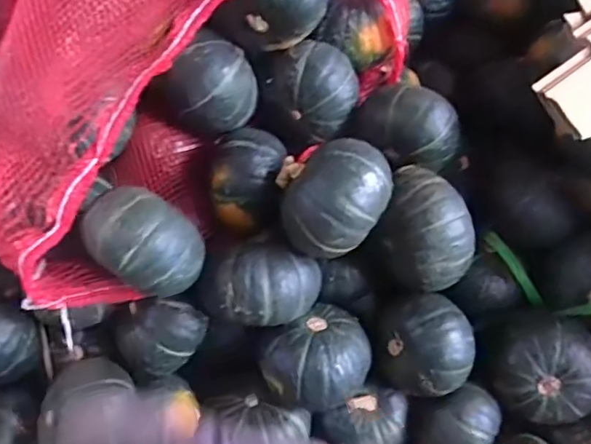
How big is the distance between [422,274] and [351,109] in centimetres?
15.6

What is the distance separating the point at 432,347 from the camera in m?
0.452

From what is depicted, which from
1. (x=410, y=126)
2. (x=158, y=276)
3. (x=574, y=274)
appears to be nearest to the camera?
(x=158, y=276)

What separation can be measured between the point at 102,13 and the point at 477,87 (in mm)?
381

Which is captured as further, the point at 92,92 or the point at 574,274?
the point at 574,274

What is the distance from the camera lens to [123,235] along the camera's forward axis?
0.390m

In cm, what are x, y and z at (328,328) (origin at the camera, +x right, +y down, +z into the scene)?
(2.7, 8.9, 46.5)

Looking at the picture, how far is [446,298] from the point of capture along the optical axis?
48.1cm

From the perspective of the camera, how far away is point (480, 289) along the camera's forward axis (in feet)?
1.631

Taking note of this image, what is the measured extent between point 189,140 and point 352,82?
0.153 metres

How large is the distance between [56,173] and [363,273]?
0.273 metres

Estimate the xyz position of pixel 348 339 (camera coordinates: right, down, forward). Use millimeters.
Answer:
(44, 97, 460)

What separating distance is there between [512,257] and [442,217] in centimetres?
10.4

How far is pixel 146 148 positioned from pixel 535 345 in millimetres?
371

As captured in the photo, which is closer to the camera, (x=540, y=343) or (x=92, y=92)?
(x=92, y=92)

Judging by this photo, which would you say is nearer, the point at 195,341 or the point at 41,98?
the point at 41,98

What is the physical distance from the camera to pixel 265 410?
48.2 centimetres

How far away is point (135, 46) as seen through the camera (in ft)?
1.359

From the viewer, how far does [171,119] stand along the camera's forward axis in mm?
490

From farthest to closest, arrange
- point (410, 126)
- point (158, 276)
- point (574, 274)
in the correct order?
point (574, 274)
point (410, 126)
point (158, 276)

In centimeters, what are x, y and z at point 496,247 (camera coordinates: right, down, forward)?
(18.2, 2.3, 50.5)

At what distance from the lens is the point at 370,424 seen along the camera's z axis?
0.488m

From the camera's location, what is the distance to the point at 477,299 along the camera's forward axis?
49.8 cm
